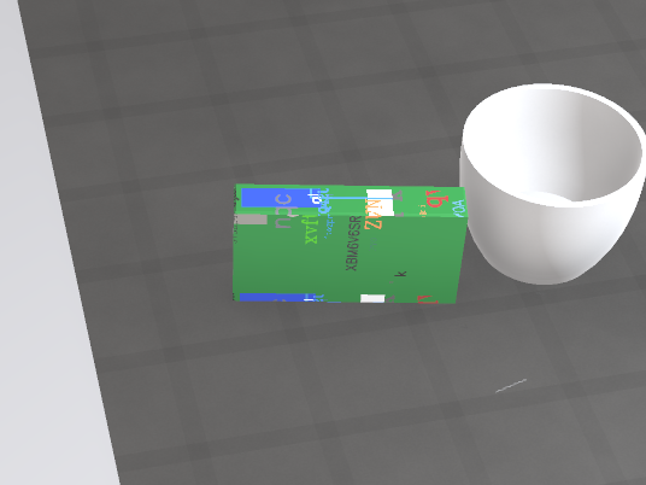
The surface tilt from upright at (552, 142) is 10°.
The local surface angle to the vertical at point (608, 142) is 4°.
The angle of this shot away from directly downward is 45°.
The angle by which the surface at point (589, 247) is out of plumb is 9°.
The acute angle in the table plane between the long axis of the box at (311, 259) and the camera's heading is 86°.
